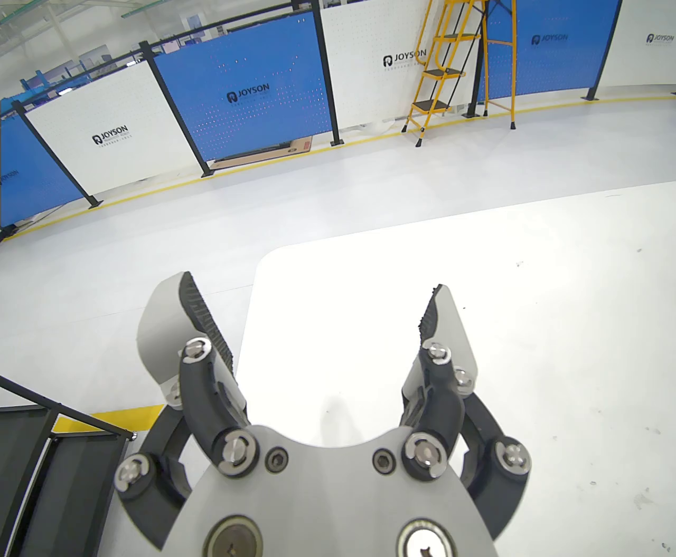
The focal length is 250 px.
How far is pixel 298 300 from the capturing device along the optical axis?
0.36 meters

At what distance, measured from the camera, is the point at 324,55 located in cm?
202.0

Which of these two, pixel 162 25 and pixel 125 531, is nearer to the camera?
pixel 125 531

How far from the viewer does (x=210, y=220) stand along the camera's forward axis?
1983mm

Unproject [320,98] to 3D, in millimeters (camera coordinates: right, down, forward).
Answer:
(-78, -1719, 2260)

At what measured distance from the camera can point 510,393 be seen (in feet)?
0.77

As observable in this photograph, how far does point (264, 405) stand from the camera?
0.27 meters

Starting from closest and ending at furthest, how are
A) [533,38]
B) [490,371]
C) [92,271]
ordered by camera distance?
[490,371] < [92,271] < [533,38]

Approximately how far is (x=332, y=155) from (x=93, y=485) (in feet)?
9.01

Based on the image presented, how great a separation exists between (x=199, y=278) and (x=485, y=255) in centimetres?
159.0

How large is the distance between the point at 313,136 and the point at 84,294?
241.1 cm

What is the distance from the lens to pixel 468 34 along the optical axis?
183.2cm

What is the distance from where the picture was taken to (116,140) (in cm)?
221.5

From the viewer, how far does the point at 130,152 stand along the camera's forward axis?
2.31 metres

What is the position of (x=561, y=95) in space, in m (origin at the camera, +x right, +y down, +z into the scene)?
(2.453, -2.011, 2.412)

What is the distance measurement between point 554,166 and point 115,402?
9.824 ft

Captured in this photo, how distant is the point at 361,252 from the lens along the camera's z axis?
405 mm

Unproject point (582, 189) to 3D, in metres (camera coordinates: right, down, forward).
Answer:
(1.574, -0.600, 1.455)

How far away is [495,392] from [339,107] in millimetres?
2760

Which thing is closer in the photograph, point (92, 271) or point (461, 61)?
point (92, 271)

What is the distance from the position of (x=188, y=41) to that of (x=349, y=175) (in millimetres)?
1717

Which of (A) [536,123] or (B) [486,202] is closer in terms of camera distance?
(B) [486,202]

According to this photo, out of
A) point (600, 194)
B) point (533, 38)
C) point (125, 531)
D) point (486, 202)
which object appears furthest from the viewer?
point (533, 38)
